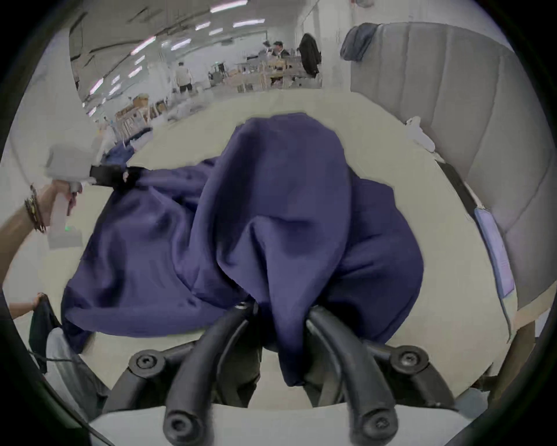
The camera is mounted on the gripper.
**Question:** In terms of distance to the camera, which is greater: the point at <204, 102> or the point at <140, 165>?
(1) the point at <140, 165> (2) the point at <204, 102>
**Answer:** 2

**Question:** Tell me the distance from the viewpoint to the point at <159, 136>.
(1) 26 cm (2) 14 cm (3) 48 cm (4) 7 cm
**Answer:** 3

**Question:** Identify the one closer to the camera: the point at <260, 114> or the point at <192, 152>.
(1) the point at <260, 114> (2) the point at <192, 152>
**Answer:** 2

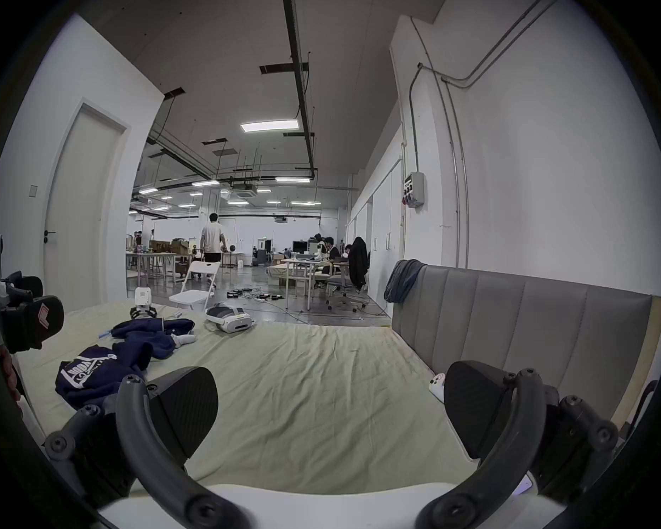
**Question:** In terms of distance to the camera, which is greater: the point at <246, 381> or the point at <389, 370>?
(1) the point at <246, 381> (2) the point at <389, 370>
**Answer:** 2

**Question:** Tell me the distance from the viewpoint to the point at <396, 177>.
(1) 2744 cm (2) 279 cm (3) 1281 cm (4) 598 cm
**Answer:** 2

**Question:** Identify the one closer to the camera: the point at <279, 440> or the point at <167, 330>.
(1) the point at <167, 330> (2) the point at <279, 440>
**Answer:** 2

